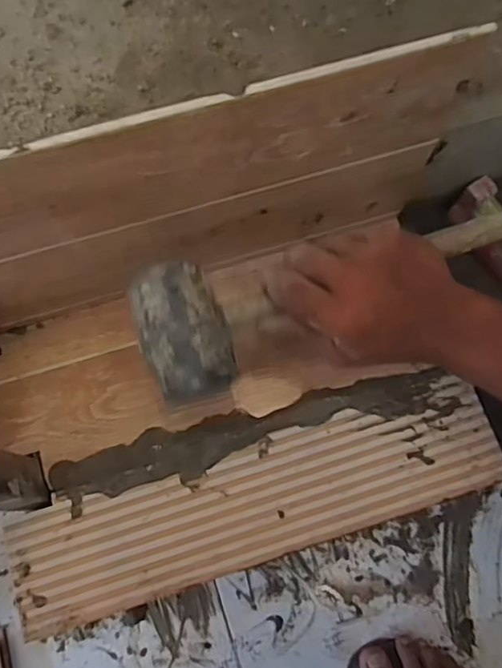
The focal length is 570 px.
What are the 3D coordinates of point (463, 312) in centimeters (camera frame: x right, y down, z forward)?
(14.2, -1.4, 38.1)

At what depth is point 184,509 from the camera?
1.467ft

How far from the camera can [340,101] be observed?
1.125ft

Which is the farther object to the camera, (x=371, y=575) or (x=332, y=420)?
(x=371, y=575)

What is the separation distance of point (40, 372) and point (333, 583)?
1.320 feet

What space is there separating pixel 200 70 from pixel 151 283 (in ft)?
0.502

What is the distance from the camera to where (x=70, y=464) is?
0.452 meters

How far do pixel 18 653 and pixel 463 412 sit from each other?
1.747ft

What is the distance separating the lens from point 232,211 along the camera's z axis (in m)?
0.419

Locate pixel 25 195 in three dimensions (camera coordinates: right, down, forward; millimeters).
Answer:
(-132, -81, 329)

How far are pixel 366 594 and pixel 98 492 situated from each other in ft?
1.168

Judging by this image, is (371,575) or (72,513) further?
(371,575)

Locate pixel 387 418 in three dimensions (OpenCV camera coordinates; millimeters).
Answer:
(113, 70, 470)

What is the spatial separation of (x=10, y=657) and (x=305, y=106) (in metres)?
0.622

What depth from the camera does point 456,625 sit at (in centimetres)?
63.0

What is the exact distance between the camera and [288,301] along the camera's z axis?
1.229ft

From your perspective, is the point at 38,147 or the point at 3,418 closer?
the point at 38,147

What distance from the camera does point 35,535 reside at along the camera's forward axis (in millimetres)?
438

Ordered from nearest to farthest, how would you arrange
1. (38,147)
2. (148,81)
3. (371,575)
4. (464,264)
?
(38,147) < (148,81) < (464,264) < (371,575)

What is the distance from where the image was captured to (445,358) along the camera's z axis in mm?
384

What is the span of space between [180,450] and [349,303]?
19.1 centimetres

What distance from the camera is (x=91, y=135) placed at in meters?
0.304

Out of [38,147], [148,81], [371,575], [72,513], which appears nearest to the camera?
[38,147]
